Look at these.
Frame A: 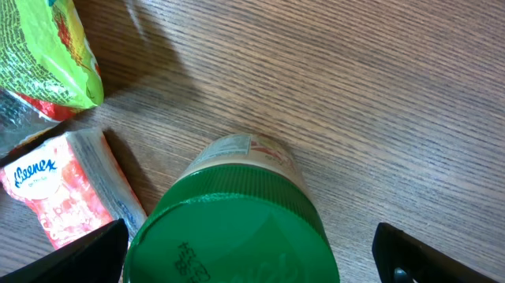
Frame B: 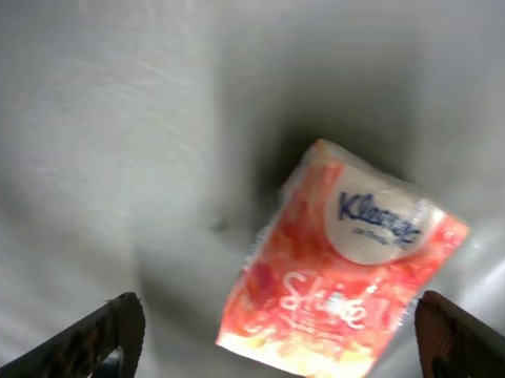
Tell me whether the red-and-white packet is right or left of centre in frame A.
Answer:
Left.
